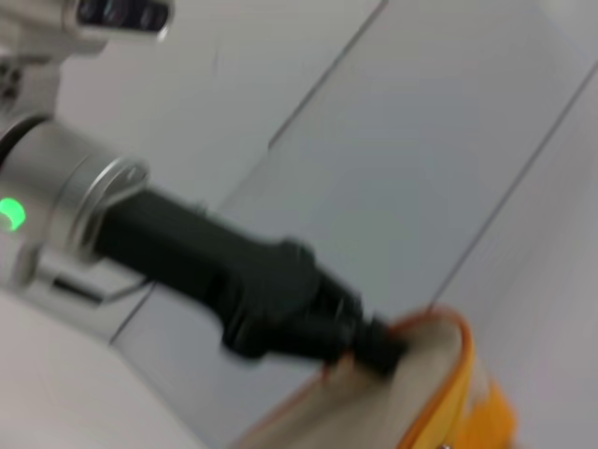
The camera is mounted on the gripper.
Euclidean distance pixel 285,131 to pixel 190,331 (cm) ... 35.3
pixel 472,174 distance to camera (cm) ... 69.5
distance between pixel 450,217 and pixel 472,174 (cm) ... 6.3
farther object (pixel 10,377 | pixel 183,94) ... pixel 183,94
pixel 10,377 to pixel 493,287 straight line (cm) ... 47.1
